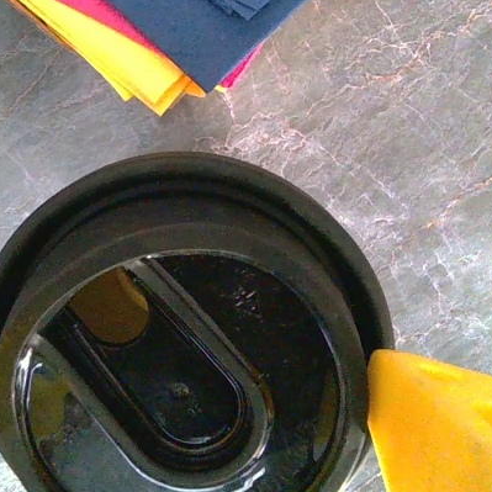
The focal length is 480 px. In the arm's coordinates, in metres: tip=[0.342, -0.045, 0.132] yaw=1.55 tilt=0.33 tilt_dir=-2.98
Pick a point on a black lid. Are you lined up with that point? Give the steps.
Black lid: pixel (174, 319)
Where the gripper would land: (180, 371)
Gap right in the picture ≈ -0.001 m
Gap up in the picture ≈ 0.011 m
Picture right, in the arm's axes = (cos(yaw), sin(yaw)) = (cos(1.55), sin(1.55)) = (0.021, 1.000)
Picture up, in the arm's axes = (-sin(yaw), cos(yaw)) = (-1.000, 0.021)
Move = gap right × picture right + gap up × picture up = -0.001 × (0.021, 1.000) + 0.011 × (-1.000, 0.021) = (-0.011, -0.001) m
Target = tip + move = (0.342, -0.045) + (-0.011, -0.001) = (0.331, -0.046) m
Length of the move = √((-0.011)² + (-0.001)²) = 0.011 m
Lined up (within 0.02 m)? 0.011 < 0.02, so yes
